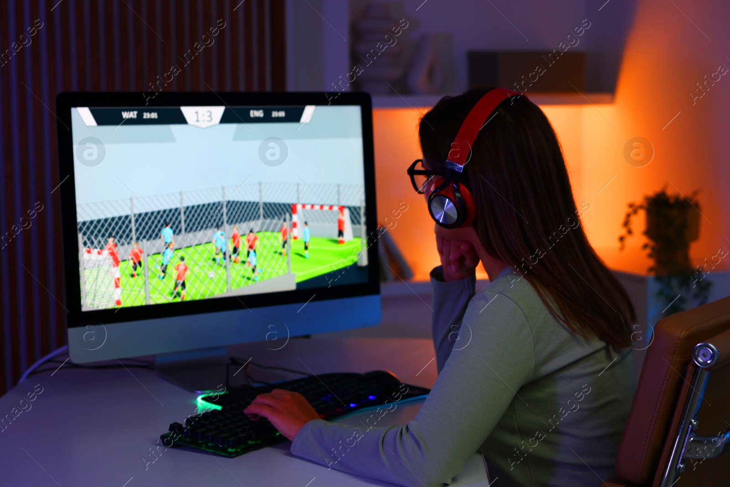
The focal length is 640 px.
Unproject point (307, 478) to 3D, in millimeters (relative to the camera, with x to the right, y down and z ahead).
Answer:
(-73, 298, 814)

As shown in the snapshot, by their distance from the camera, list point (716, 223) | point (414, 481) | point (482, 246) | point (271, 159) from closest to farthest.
point (414, 481)
point (482, 246)
point (271, 159)
point (716, 223)

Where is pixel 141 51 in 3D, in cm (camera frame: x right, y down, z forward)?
(-83, -72, 239)

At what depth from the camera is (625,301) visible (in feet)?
3.25

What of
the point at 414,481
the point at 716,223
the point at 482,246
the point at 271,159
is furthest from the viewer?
the point at 716,223

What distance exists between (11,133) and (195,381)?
1.57 metres

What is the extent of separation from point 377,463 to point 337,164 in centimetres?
69

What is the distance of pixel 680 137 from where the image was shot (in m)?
2.39

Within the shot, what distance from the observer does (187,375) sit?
1251mm

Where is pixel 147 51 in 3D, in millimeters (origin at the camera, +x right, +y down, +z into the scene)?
(-814, -716, 2393)

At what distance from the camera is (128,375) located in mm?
1289

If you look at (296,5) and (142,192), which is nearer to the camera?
(142,192)

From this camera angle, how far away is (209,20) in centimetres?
246

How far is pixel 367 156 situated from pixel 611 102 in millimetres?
1677

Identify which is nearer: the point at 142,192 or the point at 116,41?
the point at 142,192

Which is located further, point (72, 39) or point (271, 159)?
point (72, 39)

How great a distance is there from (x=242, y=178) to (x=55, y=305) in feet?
4.86

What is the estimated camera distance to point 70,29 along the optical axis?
2.32m

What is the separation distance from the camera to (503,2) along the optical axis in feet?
8.64

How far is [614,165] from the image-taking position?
267cm

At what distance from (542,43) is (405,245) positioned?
1028 millimetres

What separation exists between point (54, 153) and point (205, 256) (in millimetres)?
1404

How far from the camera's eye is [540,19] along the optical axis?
269 cm
